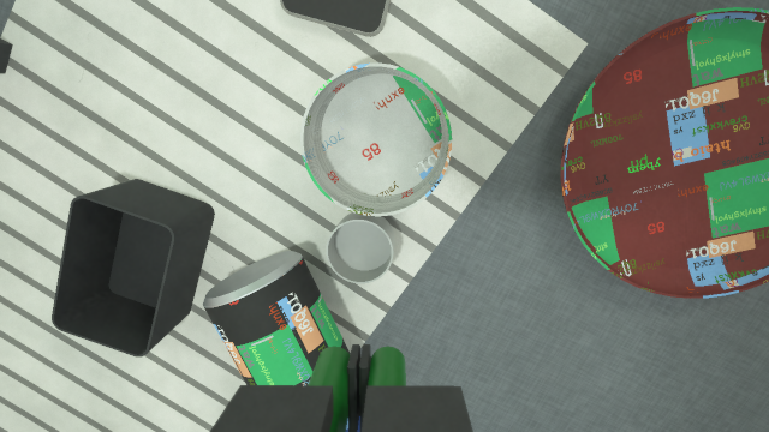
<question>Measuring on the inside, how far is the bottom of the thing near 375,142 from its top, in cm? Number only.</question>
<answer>3.9</answer>
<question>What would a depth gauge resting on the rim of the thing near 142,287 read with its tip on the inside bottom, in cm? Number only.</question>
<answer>6.0</answer>
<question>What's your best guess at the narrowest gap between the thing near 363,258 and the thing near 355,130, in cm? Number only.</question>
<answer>0.8</answer>
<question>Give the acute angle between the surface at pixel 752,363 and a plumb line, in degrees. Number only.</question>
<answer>90</answer>
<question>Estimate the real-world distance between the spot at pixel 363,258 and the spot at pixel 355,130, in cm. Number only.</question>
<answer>9.4</answer>
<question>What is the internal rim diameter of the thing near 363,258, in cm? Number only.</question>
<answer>4.4</answer>
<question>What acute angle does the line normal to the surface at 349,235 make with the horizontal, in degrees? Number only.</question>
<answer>90</answer>
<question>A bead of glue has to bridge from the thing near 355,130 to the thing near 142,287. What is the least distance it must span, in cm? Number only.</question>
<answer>9.2</answer>
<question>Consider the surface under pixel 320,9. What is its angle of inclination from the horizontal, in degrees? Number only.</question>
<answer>0</answer>
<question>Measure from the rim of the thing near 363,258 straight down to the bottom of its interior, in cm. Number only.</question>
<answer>2.2</answer>
